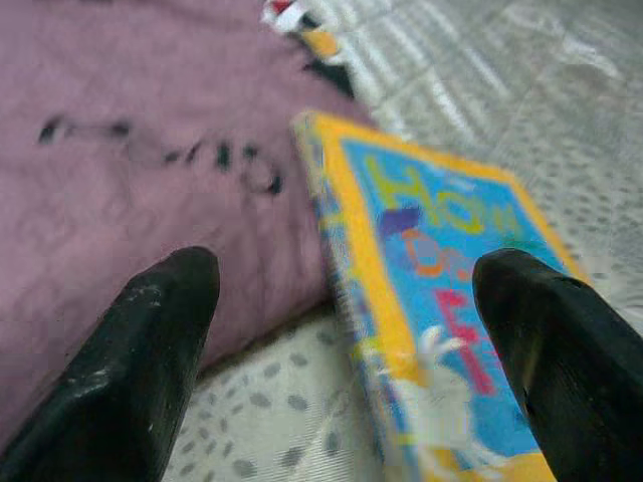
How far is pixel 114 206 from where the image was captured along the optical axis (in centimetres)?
12.7

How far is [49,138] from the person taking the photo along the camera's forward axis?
0.15 metres

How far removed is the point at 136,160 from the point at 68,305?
6.1 centimetres

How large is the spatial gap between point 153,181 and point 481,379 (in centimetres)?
13.5

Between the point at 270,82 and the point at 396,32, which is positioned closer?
the point at 270,82

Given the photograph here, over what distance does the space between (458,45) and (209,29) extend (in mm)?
290

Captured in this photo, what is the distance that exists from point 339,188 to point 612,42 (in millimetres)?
625

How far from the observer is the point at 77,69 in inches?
7.72

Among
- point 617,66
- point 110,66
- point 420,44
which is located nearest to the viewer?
point 110,66

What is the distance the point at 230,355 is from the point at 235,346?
11 mm

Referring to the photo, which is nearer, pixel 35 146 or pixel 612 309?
pixel 612 309

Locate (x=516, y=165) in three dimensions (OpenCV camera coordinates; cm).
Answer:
(15.0, -5.9, 31.7)

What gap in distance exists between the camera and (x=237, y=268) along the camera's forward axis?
0.14m

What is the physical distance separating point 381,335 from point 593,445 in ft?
0.27

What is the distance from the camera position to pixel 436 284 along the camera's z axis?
0.565ft

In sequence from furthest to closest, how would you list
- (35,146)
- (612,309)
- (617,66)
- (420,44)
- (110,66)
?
(617,66), (420,44), (110,66), (35,146), (612,309)

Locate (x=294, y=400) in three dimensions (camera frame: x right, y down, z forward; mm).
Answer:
(-11, 62, 159)

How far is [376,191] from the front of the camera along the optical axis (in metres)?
0.20

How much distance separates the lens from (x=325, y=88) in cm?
28.6

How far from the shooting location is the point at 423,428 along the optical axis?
4.77 inches

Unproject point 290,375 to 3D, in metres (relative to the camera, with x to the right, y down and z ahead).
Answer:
(-0.013, 0.054, 0.165)

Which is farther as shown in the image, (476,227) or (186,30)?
(186,30)

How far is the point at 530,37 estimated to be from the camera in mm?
528
